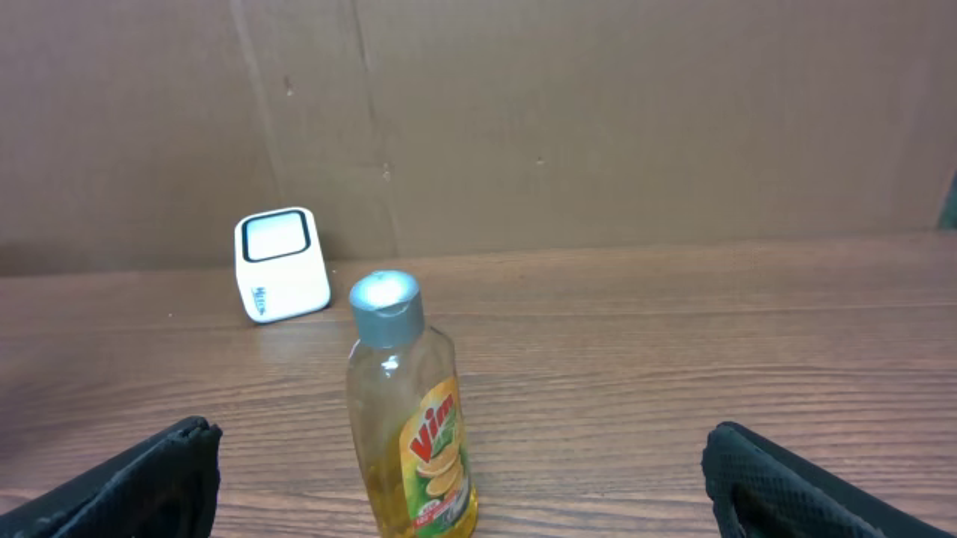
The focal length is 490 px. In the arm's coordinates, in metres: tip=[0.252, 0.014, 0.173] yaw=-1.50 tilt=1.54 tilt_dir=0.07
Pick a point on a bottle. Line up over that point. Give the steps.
Bottle: at (407, 420)
Going straight down, the gripper lands: below the image
Offset right in the image: about -0.040 m
Offset up in the image: about 0.102 m
Image right, in the arm's axes = (cos(yaw), sin(yaw)) = (cos(-1.50), sin(-1.50)) = (0.071, -0.997)
Image up, in the arm's axes = (-sin(yaw), cos(yaw)) = (0.997, 0.071)
Move = offset right * image right + offset up * image up = -0.040 * (0.071, -0.997) + 0.102 * (0.997, 0.071) = (0.099, 0.047) m
New position = tip + move = (0.252, 0.014) + (0.099, 0.047) = (0.351, 0.061) m
Length of the move = sqrt(0.099^2 + 0.047^2) = 0.110 m
Lined up before the move (within 0.02 m)? 0.110 >= 0.02, so no
